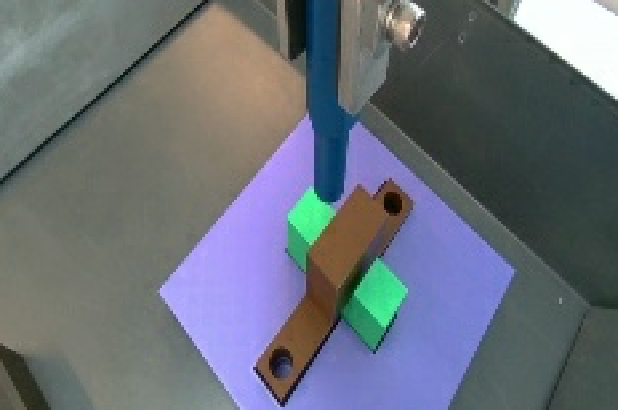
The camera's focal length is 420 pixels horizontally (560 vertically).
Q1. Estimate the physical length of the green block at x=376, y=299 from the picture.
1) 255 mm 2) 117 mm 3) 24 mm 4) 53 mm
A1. 4) 53 mm

